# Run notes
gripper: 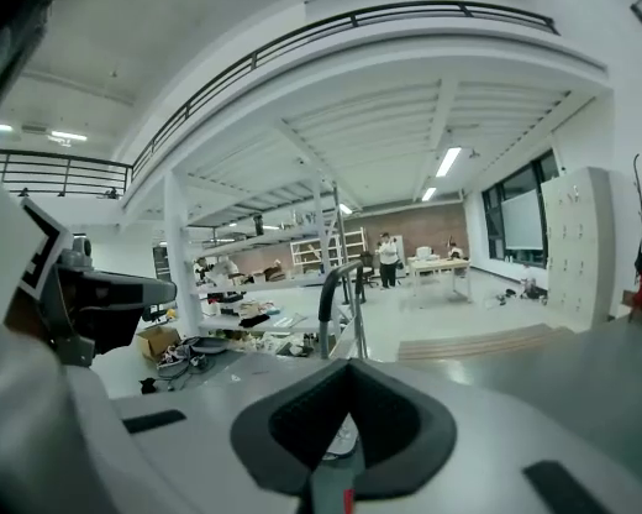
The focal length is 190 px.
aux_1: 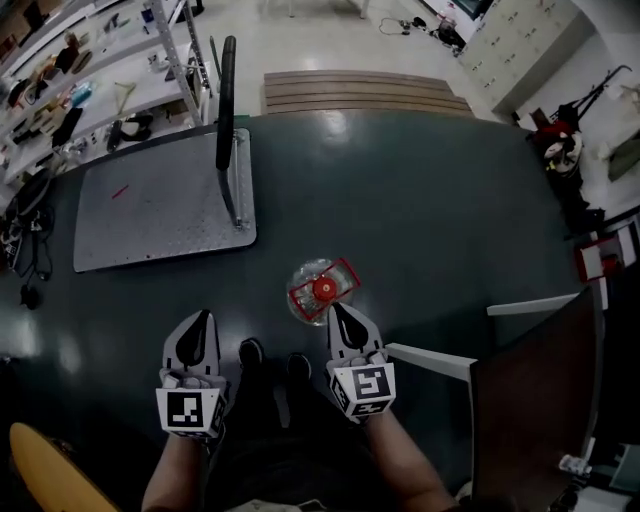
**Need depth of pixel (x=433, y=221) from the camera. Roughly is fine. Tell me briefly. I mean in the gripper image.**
Depth: 492 cm.

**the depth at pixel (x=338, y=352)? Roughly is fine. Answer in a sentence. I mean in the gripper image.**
It's about 68 cm away.

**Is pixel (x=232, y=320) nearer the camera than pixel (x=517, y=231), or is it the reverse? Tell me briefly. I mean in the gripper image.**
Pixel (x=232, y=320), I think.

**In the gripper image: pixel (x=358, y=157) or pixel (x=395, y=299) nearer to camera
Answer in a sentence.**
Pixel (x=358, y=157) is nearer.

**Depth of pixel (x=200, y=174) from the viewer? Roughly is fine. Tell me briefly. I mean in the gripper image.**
Looks like 297 cm.

